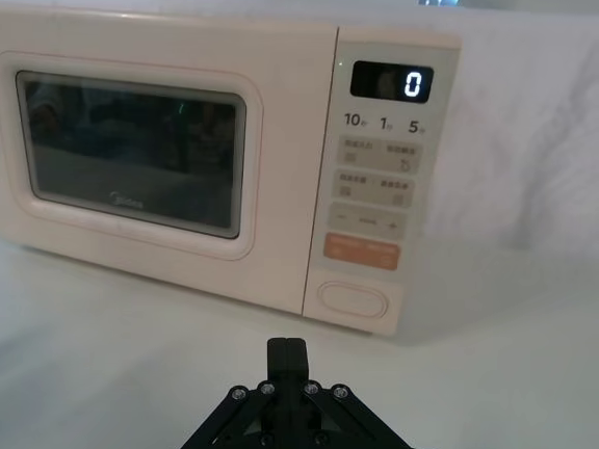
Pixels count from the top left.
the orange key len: 2.3 in
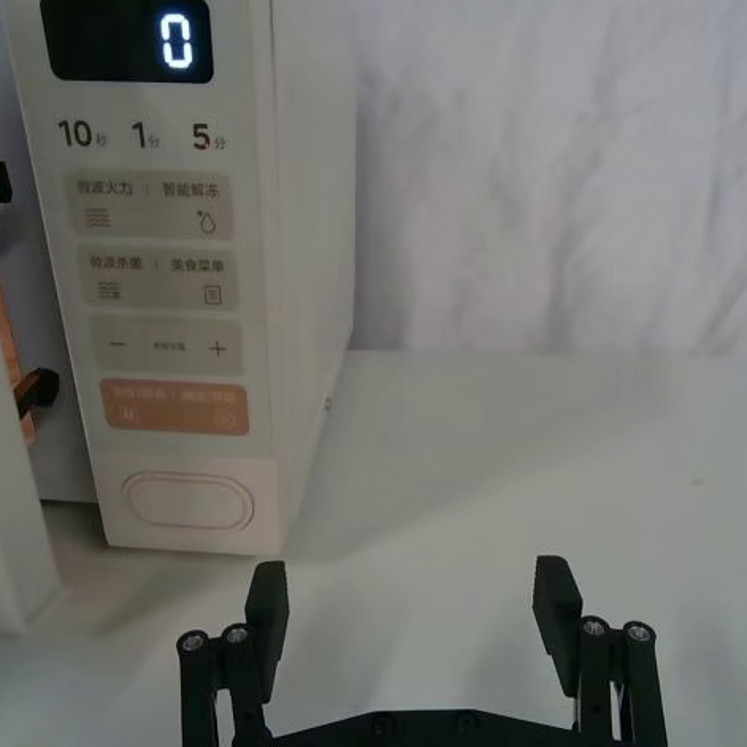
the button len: 2.2 in
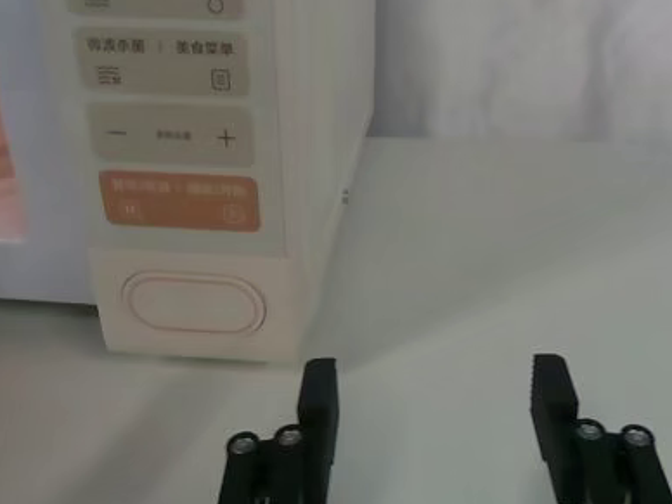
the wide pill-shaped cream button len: 2.2 in
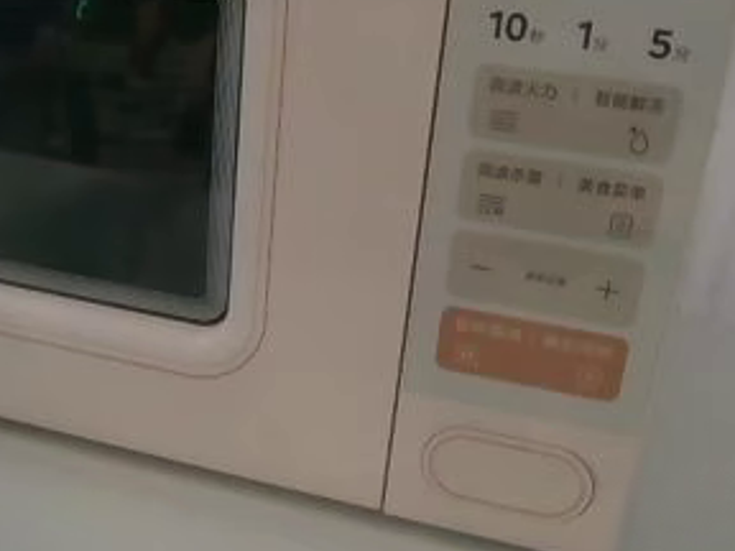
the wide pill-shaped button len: 2.2 in
